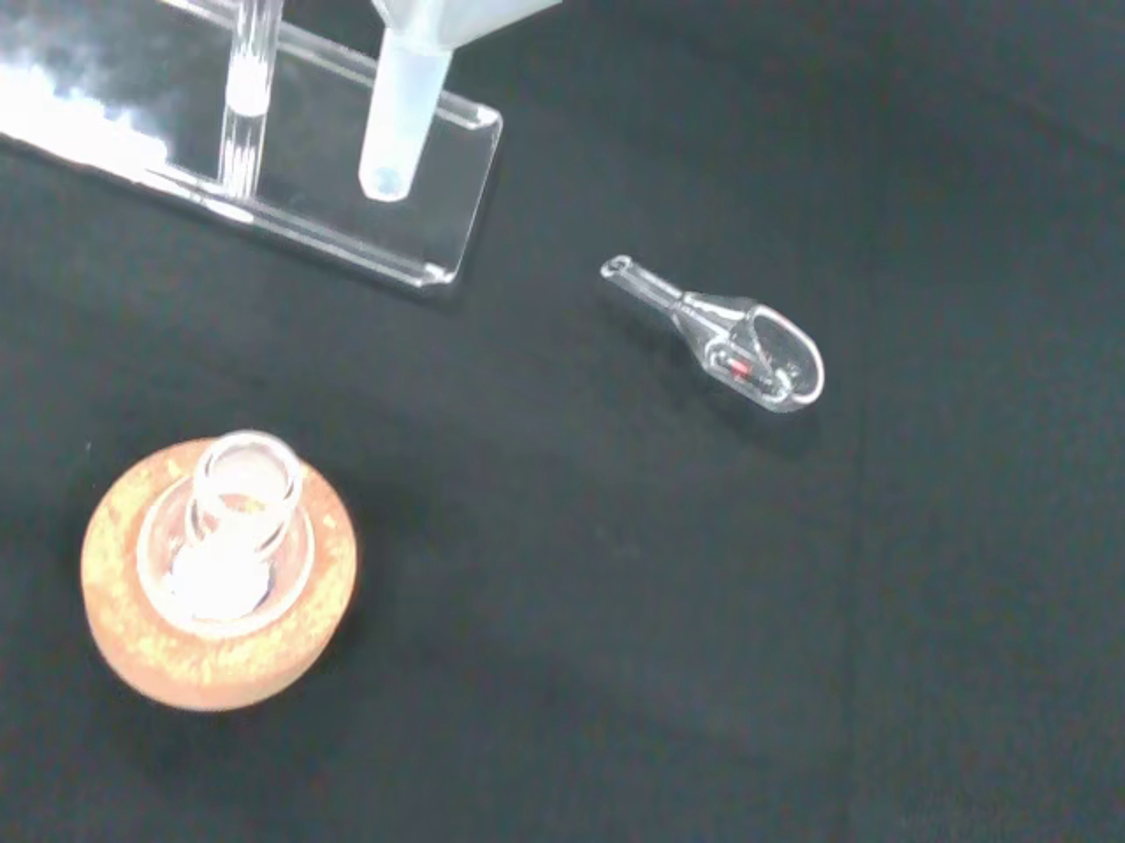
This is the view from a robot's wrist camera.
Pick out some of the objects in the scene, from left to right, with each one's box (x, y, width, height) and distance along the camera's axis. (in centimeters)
clear acrylic stand: [0, 0, 503, 288], 43.3 cm
round-bottom glass flask: [137, 430, 178, 209], 29.8 cm
clear glass scoop: [601, 255, 223, 158], 46.2 cm

